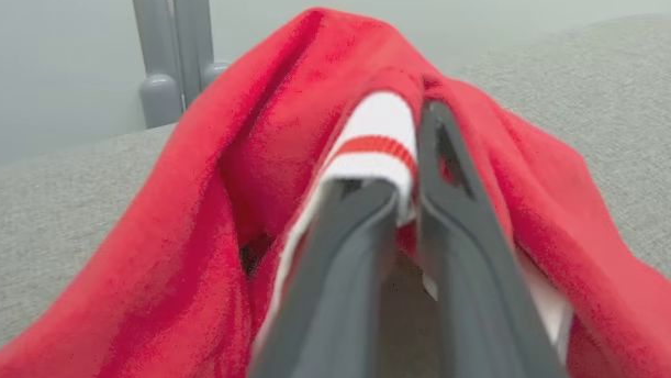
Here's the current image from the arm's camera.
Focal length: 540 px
Q1. What's the camera's distance to the spot at (615, 98)?
A1. approximately 36.9 cm

Q2. The spot at (559, 43) — depth?
A2. approximately 45.4 cm

Q3. Find the distance between the spot at (135, 100) and the camera.
A3. approximately 61.7 cm

Q4. Which is the more distant of the spot at (14, 23) and the spot at (633, 97)?
A4. the spot at (14, 23)

Q5. Does the spot at (581, 108) fall at a range of less than 20 cm from the camera? (Y/N)
A5. N

Q6. Q: distance between the spot at (615, 98) and the spot at (559, 43)?
A6. approximately 10.7 cm

